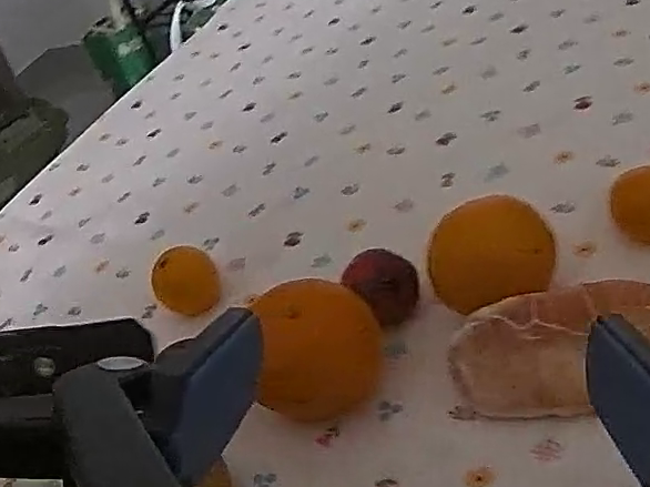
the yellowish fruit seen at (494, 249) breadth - 4 centimeters.
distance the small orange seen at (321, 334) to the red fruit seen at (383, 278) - 4 centimeters.
